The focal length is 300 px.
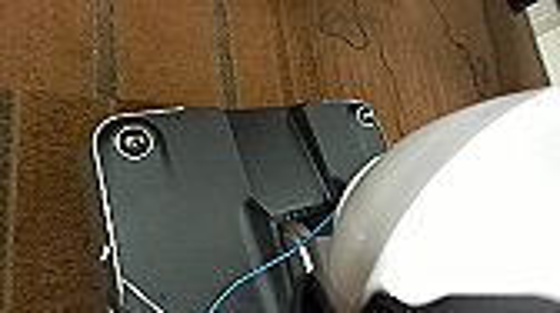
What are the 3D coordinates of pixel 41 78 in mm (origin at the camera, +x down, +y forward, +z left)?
(-176, 677, 534)

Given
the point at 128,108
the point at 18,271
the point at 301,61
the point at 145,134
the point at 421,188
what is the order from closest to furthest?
1. the point at 421,188
2. the point at 145,134
3. the point at 18,271
4. the point at 128,108
5. the point at 301,61

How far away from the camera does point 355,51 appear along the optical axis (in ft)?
4.158

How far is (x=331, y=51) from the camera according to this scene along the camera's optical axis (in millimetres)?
1193

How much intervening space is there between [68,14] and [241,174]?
0.621 m

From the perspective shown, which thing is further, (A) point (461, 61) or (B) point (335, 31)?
(A) point (461, 61)

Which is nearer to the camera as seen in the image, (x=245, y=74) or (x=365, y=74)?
(x=245, y=74)

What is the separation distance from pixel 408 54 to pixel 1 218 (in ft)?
5.176

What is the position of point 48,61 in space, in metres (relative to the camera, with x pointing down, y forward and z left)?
(-0.218, 0.692, 0.531)

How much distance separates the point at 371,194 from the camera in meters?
0.166

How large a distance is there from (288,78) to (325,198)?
539 mm

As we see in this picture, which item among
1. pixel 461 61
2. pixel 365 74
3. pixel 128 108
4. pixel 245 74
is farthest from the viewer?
pixel 461 61

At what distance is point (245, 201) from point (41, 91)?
539 mm

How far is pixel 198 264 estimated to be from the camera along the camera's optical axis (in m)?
0.462

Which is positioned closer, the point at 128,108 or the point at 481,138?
the point at 481,138

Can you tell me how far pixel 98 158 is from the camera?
44.8cm

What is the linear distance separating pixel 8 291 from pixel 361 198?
28.17 inches

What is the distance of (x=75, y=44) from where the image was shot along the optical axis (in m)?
0.730

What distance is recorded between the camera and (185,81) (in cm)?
85.1

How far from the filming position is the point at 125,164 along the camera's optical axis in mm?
462

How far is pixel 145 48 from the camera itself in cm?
81.8

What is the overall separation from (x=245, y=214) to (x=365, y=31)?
3.771ft

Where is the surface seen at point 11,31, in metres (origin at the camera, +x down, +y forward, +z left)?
(-0.279, 0.671, 0.597)
